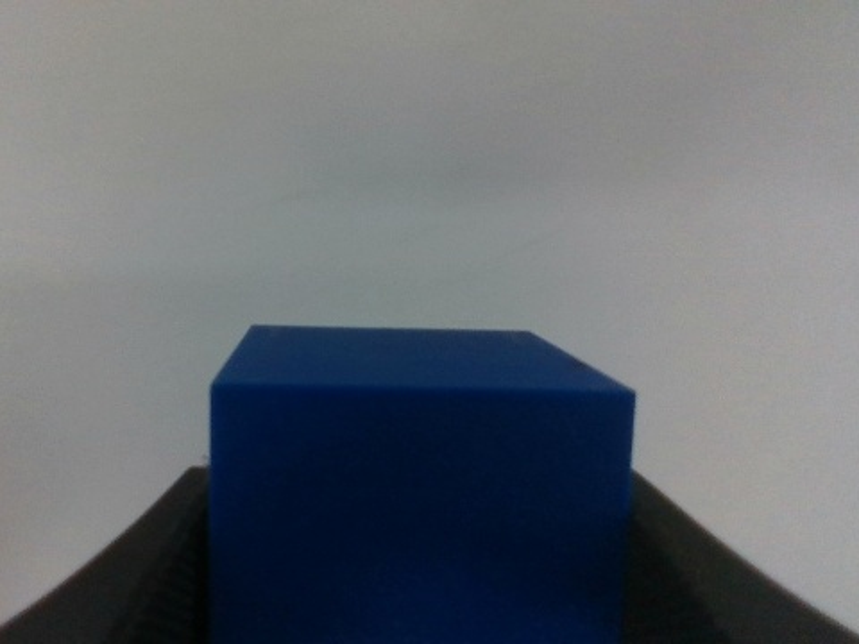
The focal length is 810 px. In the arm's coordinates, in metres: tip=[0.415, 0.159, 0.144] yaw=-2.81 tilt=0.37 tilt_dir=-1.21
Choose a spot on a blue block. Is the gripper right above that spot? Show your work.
Blue block: pixel (421, 485)
Going straight down, the gripper lands at: (403, 535)
Error right in the picture ≈ 0.003 m
Error up in the picture ≈ 0.008 m
Picture right, in the arm's axes = (cos(yaw), sin(yaw)) = (cos(-2.81), sin(-2.81)) = (-0.946, -0.326)
Picture up, in the arm's axes = (-sin(yaw), cos(yaw)) = (0.326, -0.946)
Move = error right × picture right + error up × picture up = 0.003 × (-0.946, -0.326) + 0.008 × (0.326, -0.946) = (0.000, -0.009) m
New position = tip + move = (0.415, 0.159) + (0.000, -0.009) = (0.415, 0.150) m
Distance to move = √(0.000² + (-0.009)²) = 0.009 m
Lined up (within 0.02 m)? 0.009 < 0.02, so yes
